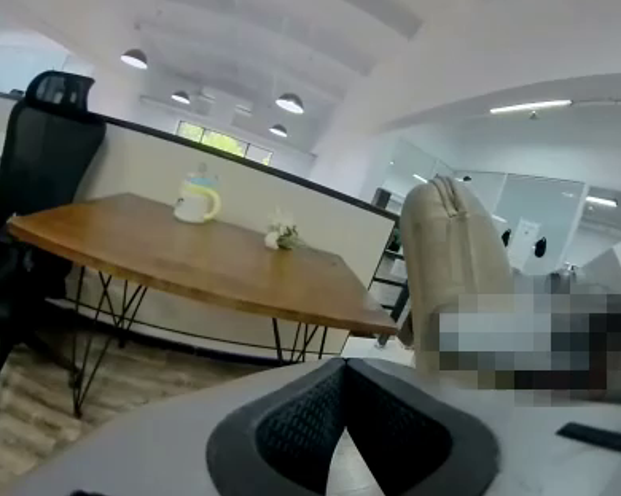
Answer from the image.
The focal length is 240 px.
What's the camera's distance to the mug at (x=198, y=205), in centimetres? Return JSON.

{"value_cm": 83.2}

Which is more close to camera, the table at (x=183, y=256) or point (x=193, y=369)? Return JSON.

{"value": "table at (x=183, y=256)"}

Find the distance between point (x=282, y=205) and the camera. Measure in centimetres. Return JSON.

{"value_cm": 107.4}

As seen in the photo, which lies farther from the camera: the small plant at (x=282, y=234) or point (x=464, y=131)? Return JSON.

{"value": "point (x=464, y=131)"}

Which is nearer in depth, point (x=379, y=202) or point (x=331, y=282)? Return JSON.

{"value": "point (x=331, y=282)"}

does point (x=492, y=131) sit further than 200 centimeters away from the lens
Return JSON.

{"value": true}

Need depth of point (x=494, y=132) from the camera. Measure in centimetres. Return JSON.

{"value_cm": 286.4}

